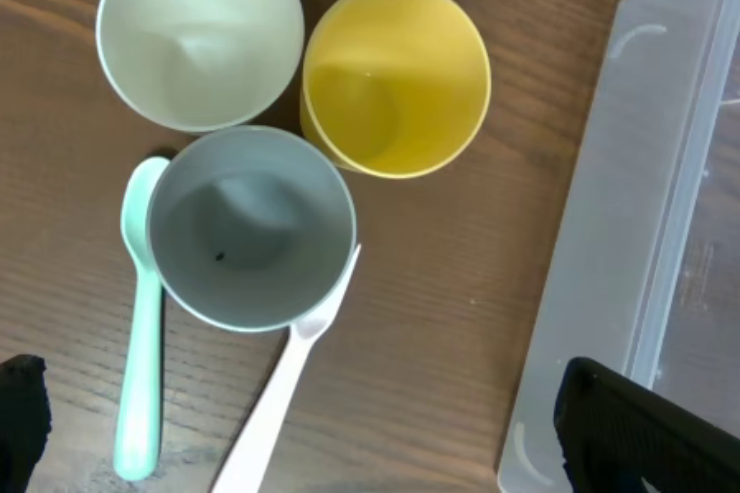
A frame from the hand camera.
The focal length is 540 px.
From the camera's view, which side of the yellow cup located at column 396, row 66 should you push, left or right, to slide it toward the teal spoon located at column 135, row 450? right
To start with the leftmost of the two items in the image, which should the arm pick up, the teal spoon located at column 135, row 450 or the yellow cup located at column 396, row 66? the teal spoon
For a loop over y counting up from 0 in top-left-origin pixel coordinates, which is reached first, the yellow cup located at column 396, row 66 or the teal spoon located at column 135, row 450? the yellow cup
